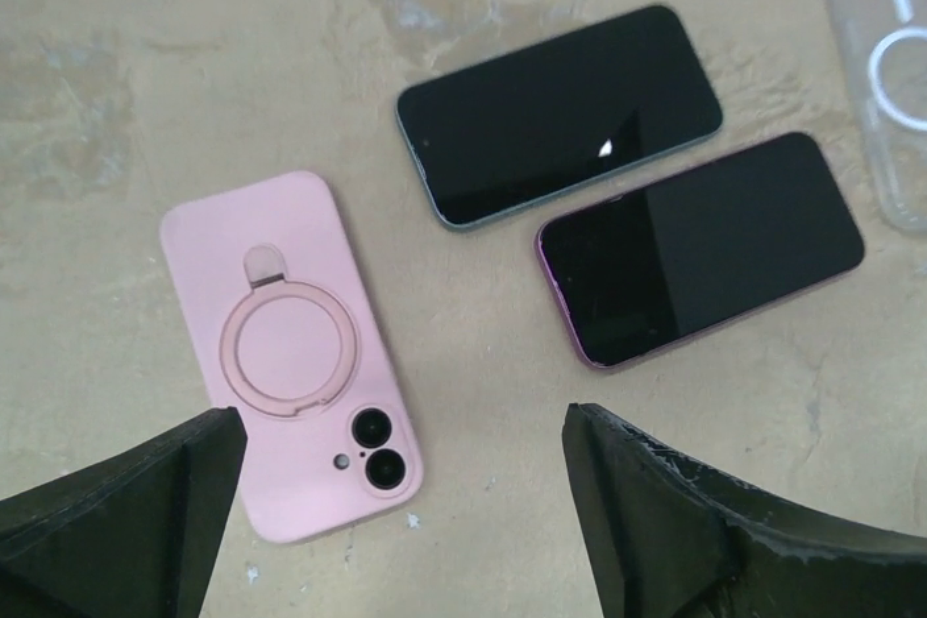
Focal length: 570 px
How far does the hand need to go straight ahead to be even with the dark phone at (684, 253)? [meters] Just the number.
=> 0.112
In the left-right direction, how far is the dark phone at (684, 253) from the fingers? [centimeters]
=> 12.0 to the right
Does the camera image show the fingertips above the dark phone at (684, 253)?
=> no
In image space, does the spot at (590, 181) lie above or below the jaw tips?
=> above
